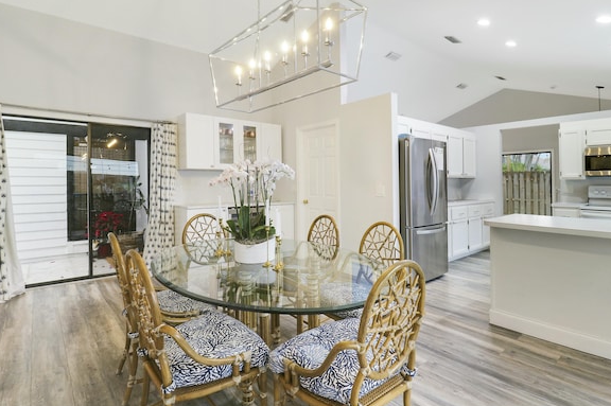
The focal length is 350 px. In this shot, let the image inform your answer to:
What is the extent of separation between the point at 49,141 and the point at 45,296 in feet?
6.86

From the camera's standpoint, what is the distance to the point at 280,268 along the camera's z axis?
2.15 meters

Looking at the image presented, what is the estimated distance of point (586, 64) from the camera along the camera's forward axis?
422 centimetres

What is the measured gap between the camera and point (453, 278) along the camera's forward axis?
14.6 ft

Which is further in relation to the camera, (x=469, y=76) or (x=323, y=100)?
(x=469, y=76)

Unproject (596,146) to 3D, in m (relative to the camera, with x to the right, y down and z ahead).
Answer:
(4.31, -0.83, 5.07)

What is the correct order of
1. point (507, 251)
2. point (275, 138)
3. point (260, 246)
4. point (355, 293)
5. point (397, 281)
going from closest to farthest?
point (397, 281) < point (355, 293) < point (260, 246) < point (507, 251) < point (275, 138)

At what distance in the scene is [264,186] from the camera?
238 cm

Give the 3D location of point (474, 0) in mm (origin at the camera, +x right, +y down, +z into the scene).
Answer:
(1562, -1869, 3176)

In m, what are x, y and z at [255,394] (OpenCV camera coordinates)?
(-0.30, 1.14, 2.07)

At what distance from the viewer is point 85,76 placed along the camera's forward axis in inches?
170

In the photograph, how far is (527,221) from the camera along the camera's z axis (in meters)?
2.89

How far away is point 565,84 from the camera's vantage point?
5294mm

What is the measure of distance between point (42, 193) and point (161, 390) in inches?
188

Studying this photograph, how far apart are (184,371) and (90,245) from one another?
3.83 meters

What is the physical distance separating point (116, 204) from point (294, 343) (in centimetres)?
407

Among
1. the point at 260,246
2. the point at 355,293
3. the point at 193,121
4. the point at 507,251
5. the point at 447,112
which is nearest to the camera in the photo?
the point at 355,293

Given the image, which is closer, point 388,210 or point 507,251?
point 507,251

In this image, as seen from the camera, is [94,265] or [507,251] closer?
[507,251]

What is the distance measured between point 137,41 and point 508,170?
259 inches

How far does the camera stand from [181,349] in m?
1.48

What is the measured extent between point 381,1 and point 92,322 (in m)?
4.30

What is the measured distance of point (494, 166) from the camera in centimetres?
662
